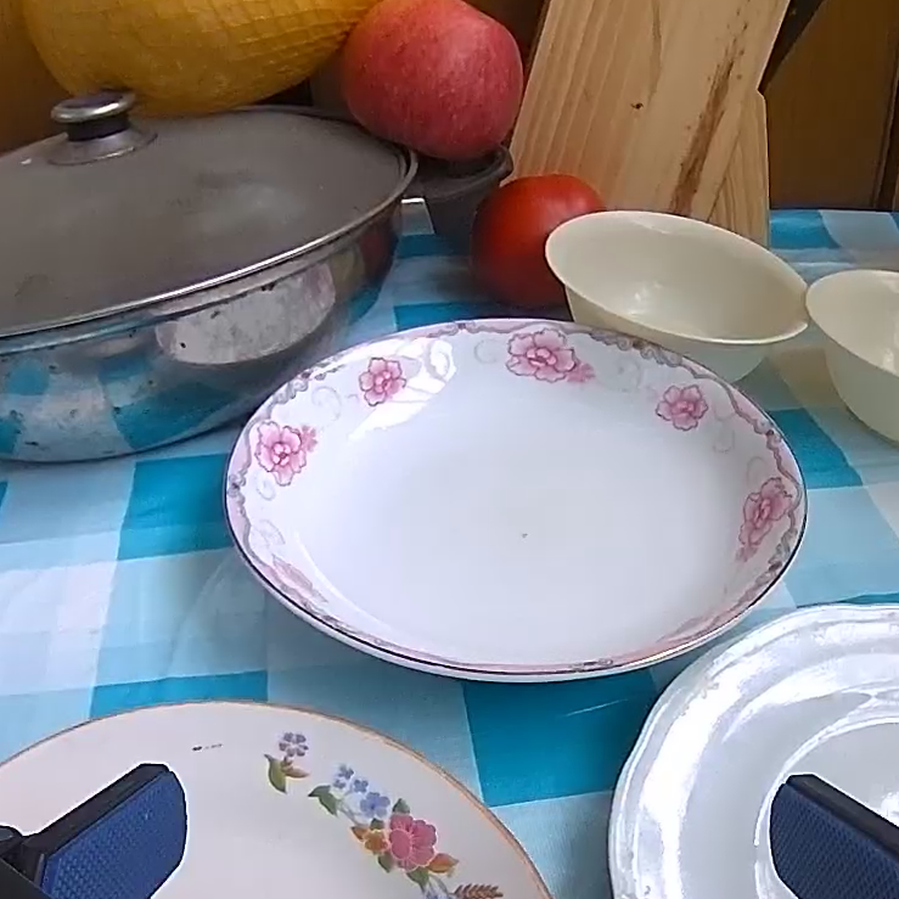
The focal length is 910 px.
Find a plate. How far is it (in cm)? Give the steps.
Pixel: (476, 499)
Endpoints: (226, 499), (803, 499)
Apparent size = 803 - 226 = 577 px
Actual size ≈ 17.6 cm
Distance = focal length * actual size / apparent size = 910 * 17.6 / 577 = 27.8 cm
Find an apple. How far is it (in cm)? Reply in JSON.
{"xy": [428, 71], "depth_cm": 33.1}
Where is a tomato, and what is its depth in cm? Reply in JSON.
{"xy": [517, 218], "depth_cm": 38.9}
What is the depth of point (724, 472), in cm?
30.3
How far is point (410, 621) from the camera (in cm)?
26.9
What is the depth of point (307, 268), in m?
0.295
